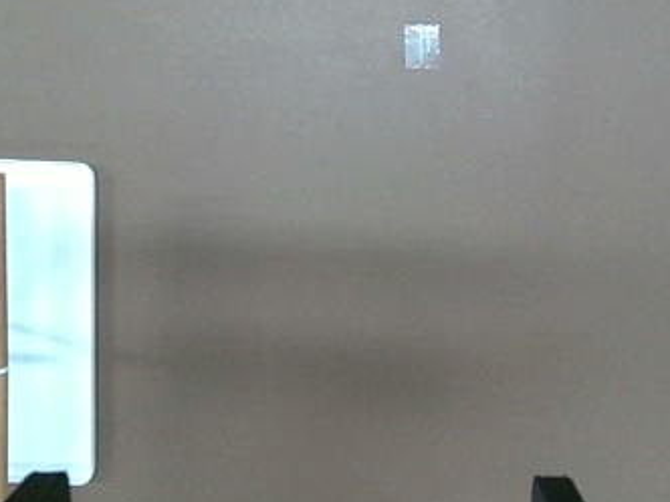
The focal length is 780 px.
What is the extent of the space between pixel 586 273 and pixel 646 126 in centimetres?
11.4

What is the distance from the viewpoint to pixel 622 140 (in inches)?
21.59

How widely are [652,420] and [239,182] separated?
0.353m

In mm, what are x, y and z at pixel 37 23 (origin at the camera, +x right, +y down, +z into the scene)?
(-208, -160, 540)

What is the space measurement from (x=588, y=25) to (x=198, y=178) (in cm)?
29.5

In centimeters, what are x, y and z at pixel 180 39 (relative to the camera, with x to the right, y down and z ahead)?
(-10.8, -14.9, 54.1)

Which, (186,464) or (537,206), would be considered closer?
(537,206)

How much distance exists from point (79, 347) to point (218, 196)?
151 mm

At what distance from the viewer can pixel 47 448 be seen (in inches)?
23.29

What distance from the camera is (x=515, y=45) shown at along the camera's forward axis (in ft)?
1.763

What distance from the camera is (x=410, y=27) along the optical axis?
21.11 inches

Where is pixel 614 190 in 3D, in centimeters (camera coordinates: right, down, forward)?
(20.1, -4.4, 55.5)

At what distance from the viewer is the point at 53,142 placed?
555 mm

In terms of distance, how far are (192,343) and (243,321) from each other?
0.134 feet

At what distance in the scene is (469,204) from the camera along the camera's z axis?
0.559 metres

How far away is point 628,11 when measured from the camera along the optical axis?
1.744 ft

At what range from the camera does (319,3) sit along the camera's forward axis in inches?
21.03

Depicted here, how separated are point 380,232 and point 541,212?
0.384 ft

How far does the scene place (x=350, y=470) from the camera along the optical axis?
0.597 m

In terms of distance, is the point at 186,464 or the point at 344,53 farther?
the point at 186,464

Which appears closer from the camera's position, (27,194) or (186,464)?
(27,194)
